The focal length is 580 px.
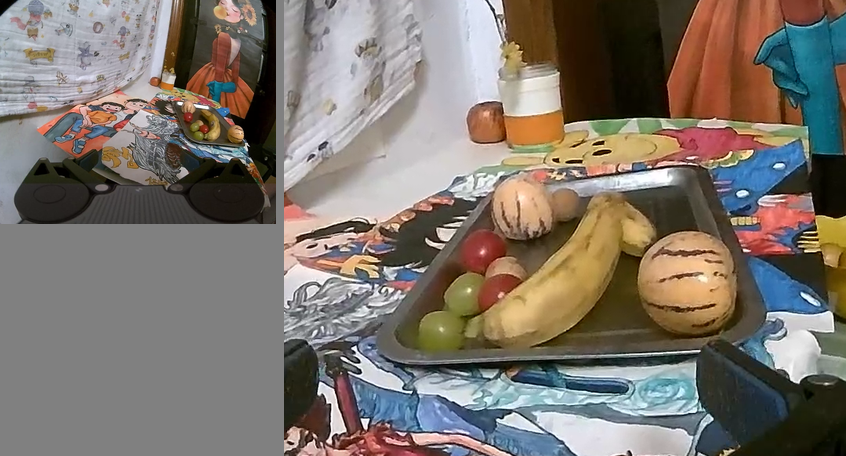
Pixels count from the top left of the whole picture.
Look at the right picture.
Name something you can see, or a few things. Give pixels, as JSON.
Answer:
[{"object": "tray", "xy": [689, 194]}]

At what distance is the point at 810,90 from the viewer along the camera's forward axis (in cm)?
86.4

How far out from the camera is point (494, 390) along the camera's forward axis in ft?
0.883

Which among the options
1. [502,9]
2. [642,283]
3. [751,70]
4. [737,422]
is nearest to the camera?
[737,422]

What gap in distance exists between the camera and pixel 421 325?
0.977 feet

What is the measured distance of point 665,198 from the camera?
0.485 metres

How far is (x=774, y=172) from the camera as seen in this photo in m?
0.484

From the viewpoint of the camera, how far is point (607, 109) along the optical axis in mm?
976

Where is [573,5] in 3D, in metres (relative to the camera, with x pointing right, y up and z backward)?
(0.017, 0.337, -0.846)

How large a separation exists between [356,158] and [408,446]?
0.501m

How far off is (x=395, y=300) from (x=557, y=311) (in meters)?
0.131

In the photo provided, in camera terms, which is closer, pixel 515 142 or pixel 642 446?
pixel 642 446

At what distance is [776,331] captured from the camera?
27.7 cm

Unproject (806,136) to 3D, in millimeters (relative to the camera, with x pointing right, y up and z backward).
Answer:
(292, 106, -659)

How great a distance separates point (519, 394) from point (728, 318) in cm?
10.5

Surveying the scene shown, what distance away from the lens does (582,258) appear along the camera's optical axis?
31.9 centimetres

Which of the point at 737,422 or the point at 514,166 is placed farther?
the point at 514,166

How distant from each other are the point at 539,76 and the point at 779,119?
1.403 ft
